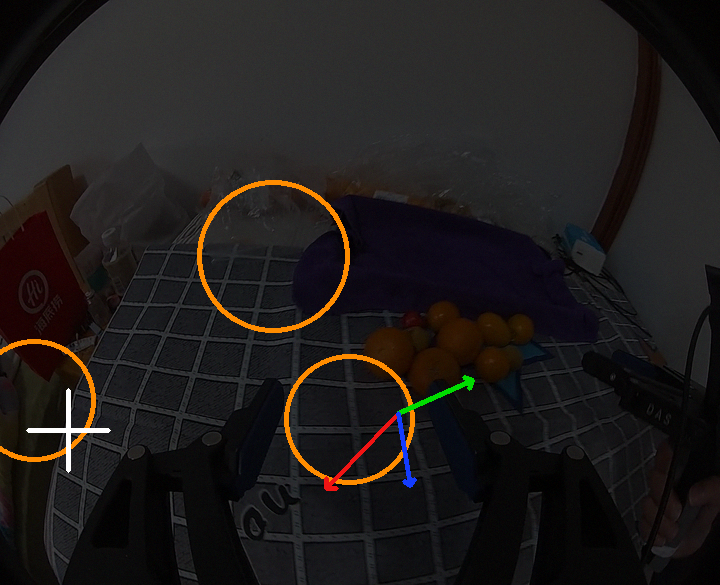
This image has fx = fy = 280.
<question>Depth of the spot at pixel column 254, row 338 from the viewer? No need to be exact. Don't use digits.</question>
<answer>twenty-three centimetres</answer>
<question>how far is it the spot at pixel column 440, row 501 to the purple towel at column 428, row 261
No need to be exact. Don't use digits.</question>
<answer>twenty-eight centimetres</answer>
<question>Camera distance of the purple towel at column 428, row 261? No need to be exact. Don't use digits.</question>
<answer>thirty-five centimetres</answer>
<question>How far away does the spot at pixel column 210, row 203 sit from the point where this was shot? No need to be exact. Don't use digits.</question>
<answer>thirty-one centimetres</answer>
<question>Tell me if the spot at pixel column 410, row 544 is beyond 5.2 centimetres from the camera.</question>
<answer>yes</answer>
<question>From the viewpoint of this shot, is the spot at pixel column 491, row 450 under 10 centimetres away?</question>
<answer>yes</answer>
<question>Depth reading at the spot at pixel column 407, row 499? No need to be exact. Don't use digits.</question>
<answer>fourteen centimetres</answer>
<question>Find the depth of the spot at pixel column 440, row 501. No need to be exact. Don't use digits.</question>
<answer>fourteen centimetres</answer>
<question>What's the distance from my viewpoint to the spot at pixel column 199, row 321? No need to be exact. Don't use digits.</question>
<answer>twenty-three centimetres</answer>
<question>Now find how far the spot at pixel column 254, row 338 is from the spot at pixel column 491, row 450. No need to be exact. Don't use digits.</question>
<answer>twenty-one centimetres</answer>
